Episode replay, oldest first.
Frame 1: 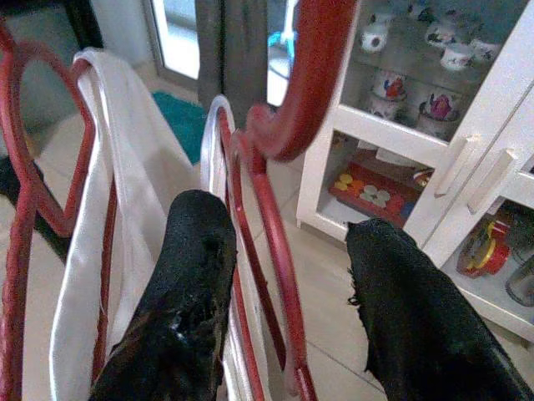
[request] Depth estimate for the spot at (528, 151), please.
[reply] 556 millimeters
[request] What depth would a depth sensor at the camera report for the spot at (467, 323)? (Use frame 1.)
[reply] 62 millimeters
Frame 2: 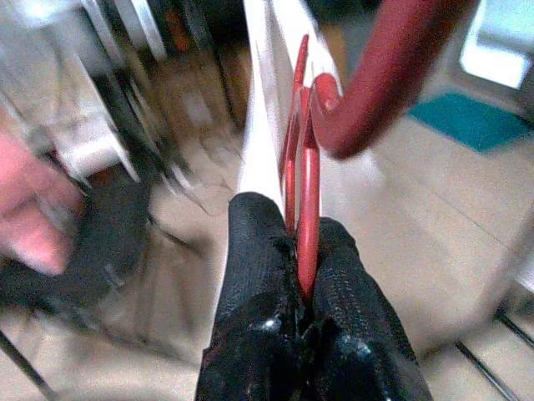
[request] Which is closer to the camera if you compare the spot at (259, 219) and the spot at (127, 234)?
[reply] the spot at (259, 219)
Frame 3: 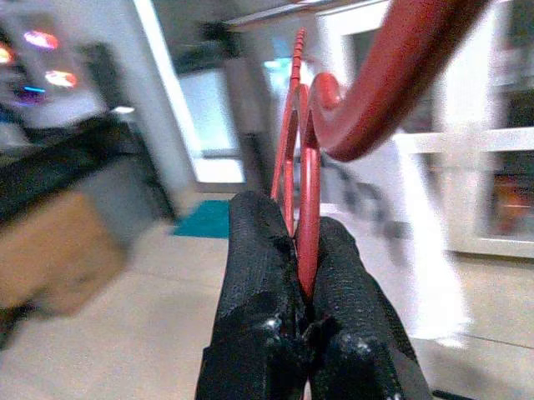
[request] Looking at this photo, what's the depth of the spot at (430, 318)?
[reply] 394 millimeters
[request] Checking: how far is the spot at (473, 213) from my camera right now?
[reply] 1053 millimeters
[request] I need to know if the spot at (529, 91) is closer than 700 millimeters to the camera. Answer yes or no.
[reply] no
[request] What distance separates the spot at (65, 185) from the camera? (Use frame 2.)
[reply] 869 millimeters
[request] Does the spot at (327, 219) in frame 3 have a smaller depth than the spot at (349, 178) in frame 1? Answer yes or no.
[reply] yes
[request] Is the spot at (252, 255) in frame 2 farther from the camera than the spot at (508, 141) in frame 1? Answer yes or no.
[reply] no
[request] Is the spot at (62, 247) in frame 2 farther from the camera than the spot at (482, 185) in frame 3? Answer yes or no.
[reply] no
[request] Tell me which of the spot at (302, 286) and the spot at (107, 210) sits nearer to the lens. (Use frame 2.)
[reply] the spot at (302, 286)
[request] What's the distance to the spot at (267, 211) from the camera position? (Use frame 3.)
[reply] 81 millimeters
